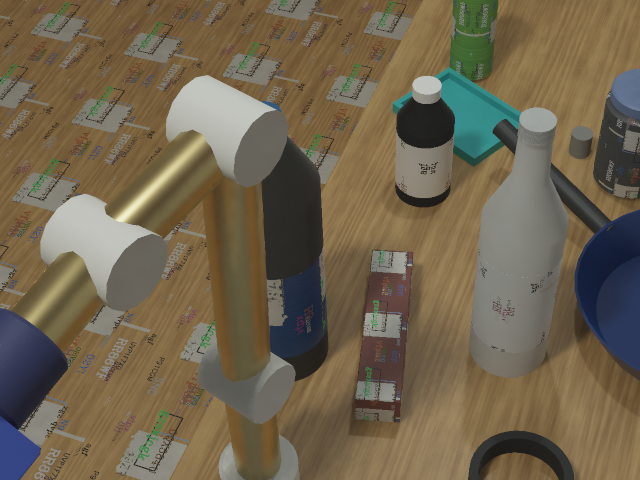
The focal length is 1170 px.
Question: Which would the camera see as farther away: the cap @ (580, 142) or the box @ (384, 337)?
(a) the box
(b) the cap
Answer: b

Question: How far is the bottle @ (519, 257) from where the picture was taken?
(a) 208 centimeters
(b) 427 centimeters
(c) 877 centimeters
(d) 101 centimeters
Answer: d

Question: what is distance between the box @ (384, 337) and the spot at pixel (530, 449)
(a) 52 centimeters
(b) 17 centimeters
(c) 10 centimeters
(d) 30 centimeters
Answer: b

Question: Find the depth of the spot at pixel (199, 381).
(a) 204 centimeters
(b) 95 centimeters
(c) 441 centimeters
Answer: b

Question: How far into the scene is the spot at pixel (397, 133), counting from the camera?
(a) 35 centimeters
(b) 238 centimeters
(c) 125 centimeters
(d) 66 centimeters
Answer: c

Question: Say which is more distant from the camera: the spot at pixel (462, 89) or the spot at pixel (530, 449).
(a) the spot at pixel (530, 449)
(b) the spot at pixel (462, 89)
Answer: b

